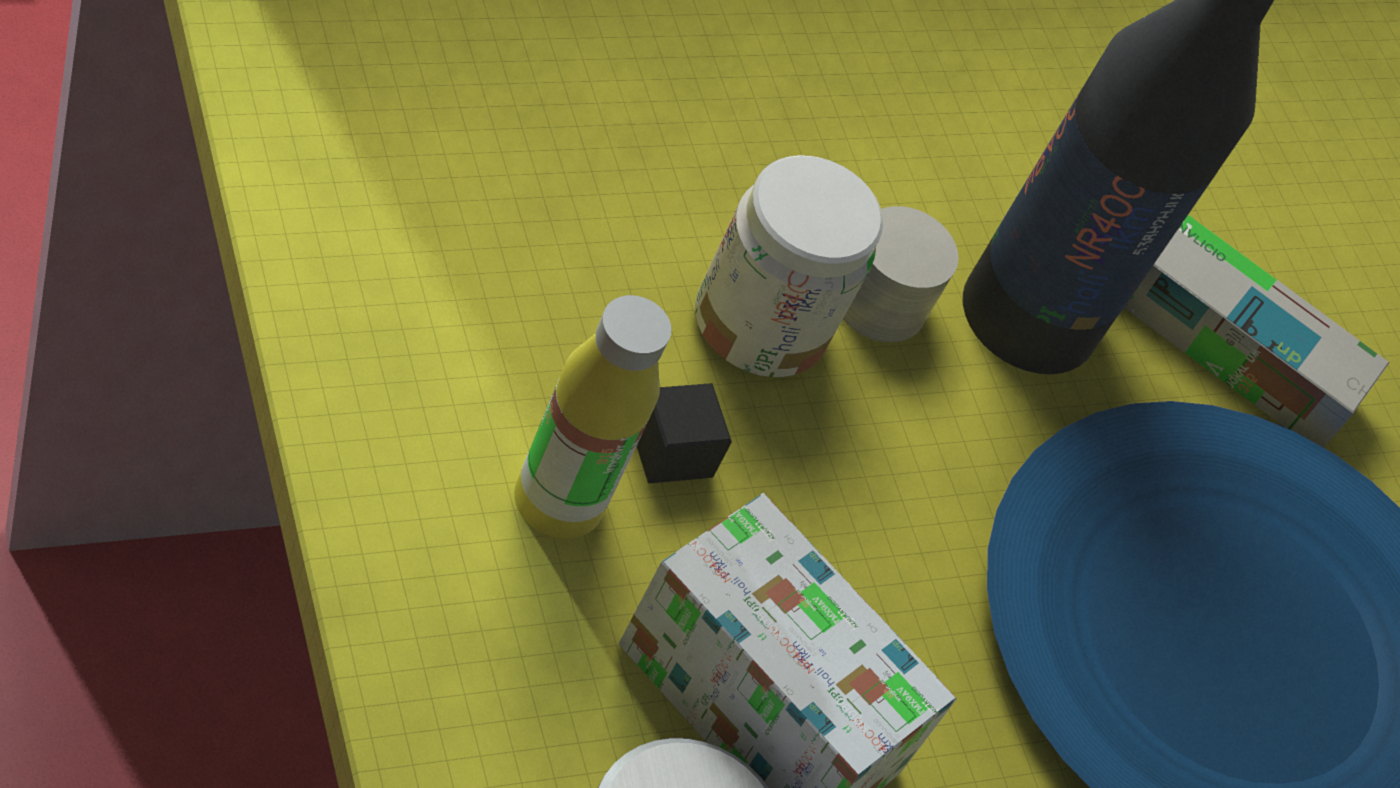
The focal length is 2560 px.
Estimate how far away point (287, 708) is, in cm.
199.2
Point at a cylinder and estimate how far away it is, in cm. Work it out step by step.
Pixel: (903, 276)
Opposite edges: (883, 341), (927, 214)
Size in the image = sqrt((927 - 883)**2 + (341 - 214)**2) = 134 px
Actual size ~ 6.8 cm
Depth = focal length * actual size / size in the image = 2560 * 6.8 / 134 = 129.9 cm
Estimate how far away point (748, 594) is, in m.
1.101
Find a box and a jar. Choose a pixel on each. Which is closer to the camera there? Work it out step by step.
Box: pixel (1255, 334), depth ~ 132.5 cm
Jar: pixel (789, 266), depth ~ 119.9 cm
Comparison: 119.9 < 132.5
Closer to the camera: jar
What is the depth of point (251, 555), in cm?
206.1
